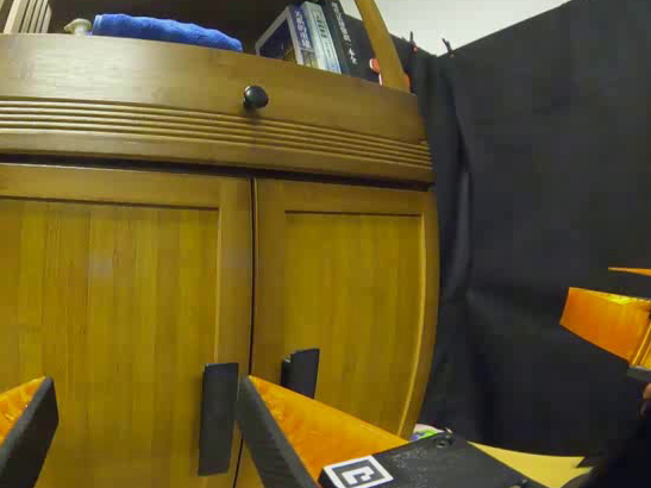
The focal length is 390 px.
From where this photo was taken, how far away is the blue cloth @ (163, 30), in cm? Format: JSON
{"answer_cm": 31.4}
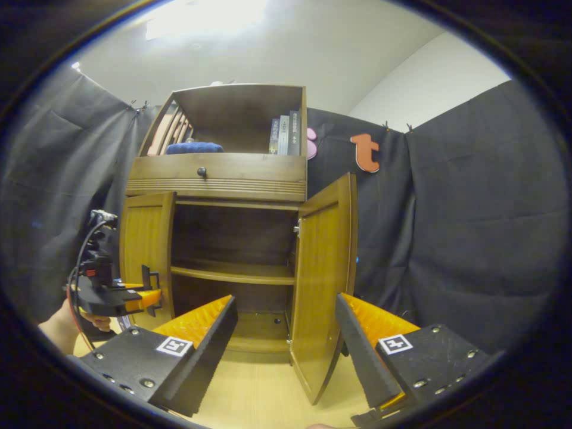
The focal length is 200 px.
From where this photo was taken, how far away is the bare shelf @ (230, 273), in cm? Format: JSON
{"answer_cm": 51.8}
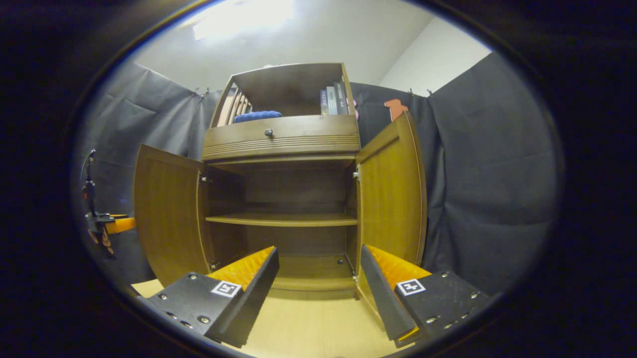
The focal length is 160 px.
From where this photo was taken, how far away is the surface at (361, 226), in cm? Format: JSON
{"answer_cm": 43.4}
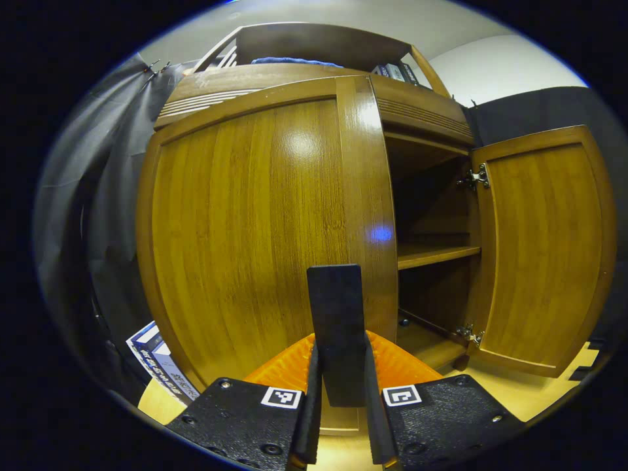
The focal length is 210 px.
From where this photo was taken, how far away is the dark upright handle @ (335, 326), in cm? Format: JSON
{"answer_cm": 10.3}
